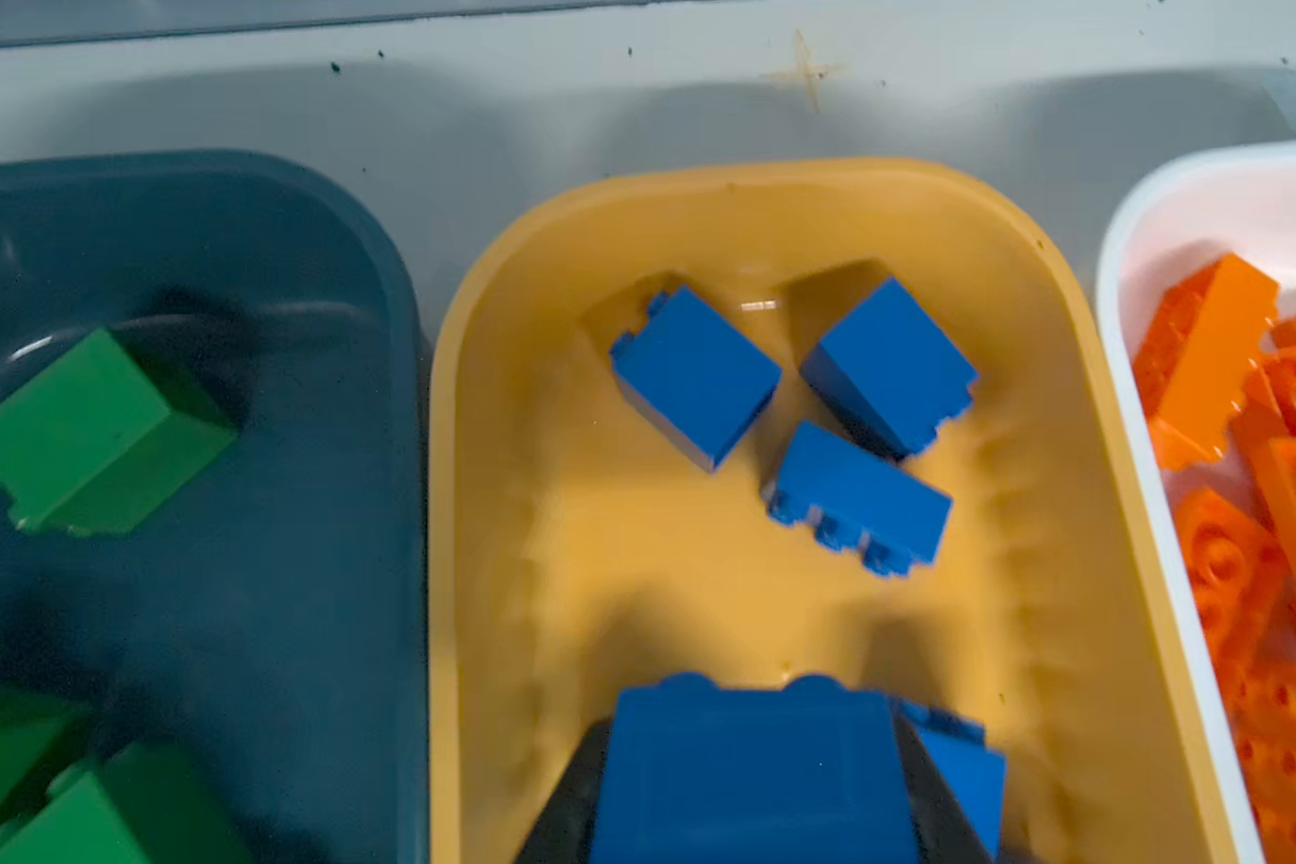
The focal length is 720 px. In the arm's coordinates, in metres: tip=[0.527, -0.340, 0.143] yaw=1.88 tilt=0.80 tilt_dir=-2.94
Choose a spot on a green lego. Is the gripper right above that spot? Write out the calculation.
Green lego: pixel (107, 433)
Where the gripper would land: (739, 744)
Gap right in the image ≈ -0.152 m
Gap up in the image ≈ 0.055 m
Image right, in the arm's axes = (cos(yaw), sin(yaw)) = (cos(1.88), sin(1.88)) = (-0.304, 0.953)
Image up, in the arm's axes = (-sin(yaw), cos(yaw)) = (-0.953, -0.304)
Move = gap right × image right + gap up × image up = -0.152 × (-0.304, 0.953) + 0.055 × (-0.953, -0.304) = (-0.006, -0.162) m
New position = tip + move = (0.527, -0.340) + (-0.006, -0.162) = (0.521, -0.502) m
Length of the move = √((-0.006)² + (-0.162)²) = 0.162 m
Lined up (within 0.02 m)? 0.162 ≥ 0.02, so no
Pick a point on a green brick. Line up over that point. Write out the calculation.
Green brick: pixel (135, 846)
Where the gripper would land: (739, 744)
Gap right in the image ≈ -0.125 m
Gap up in the image ≈ -0.032 m
Image right, in the arm's axes = (cos(yaw), sin(yaw)) = (cos(1.88), sin(1.88)) = (-0.304, 0.953)
Image up, in the arm's axes = (-sin(yaw), cos(yaw)) = (-0.953, -0.304)
Move = gap right × image right + gap up × image up = -0.125 × (-0.304, 0.953) + (-0.032) × (-0.953, -0.304) = (0.068, -0.109) m
New position = tip + move = (0.527, -0.340) + (0.068, -0.109) = (0.595, -0.449) m
Length of the move = √(0.068² + (-0.109)²) = 0.128 m
Already lined up (within 0.02 m)? 0.128 ≥ 0.02, so no
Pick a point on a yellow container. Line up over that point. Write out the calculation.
Yellow container: pixel (618, 571)
Where the gripper would land: (739, 744)
Gap right in the image ≈ -0.022 m
Gap up in the image ≈ 0.023 m
Image right, in the arm's axes = (cos(yaw), sin(yaw)) = (cos(1.88), sin(1.88)) = (-0.304, 0.953)
Image up, in the arm's axes = (-sin(yaw), cos(yaw)) = (-0.953, -0.304)
Move = gap right × image right + gap up × image up = -0.022 × (-0.304, 0.953) + 0.023 × (-0.953, -0.304) = (-0.015, -0.028) m
New position = tip + move = (0.527, -0.340) + (-0.015, -0.028) = (0.512, -0.368) m
Length of the move = √((-0.015)² + (-0.028)²) = 0.032 m
Already lined up (within 0.02 m)? 0.032 ≥ 0.02, so no
